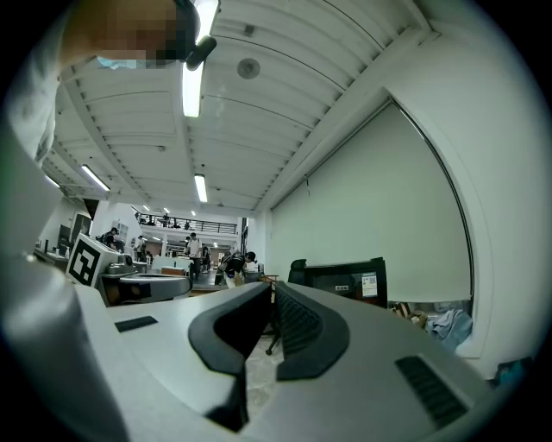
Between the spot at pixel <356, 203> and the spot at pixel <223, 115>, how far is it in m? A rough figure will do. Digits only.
2.1
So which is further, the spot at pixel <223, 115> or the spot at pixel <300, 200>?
spot at pixel <300, 200>
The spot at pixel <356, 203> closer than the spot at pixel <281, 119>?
Yes.
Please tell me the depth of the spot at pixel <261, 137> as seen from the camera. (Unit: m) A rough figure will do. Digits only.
1.9
